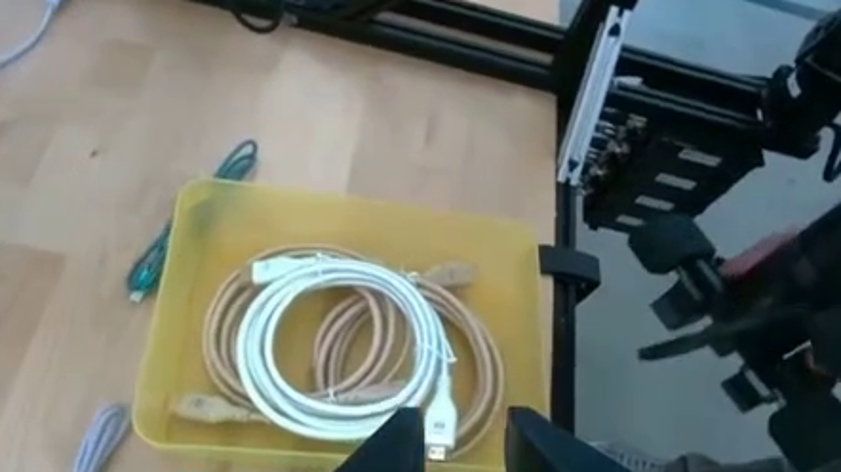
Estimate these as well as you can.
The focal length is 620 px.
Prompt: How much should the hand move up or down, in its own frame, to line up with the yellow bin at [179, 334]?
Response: The up/down move of the end effector in its own frame that lines it up with the yellow bin at [179, 334] is 4.0in down.

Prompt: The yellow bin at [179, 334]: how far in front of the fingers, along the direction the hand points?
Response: The approach depth from the fingertips to the yellow bin at [179, 334] is about 12.2in.

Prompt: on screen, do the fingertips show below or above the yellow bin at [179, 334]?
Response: In the photo, the fingertips are below the yellow bin at [179, 334].

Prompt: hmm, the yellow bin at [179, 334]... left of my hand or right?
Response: For alignment with the yellow bin at [179, 334], the direction of travel is left.

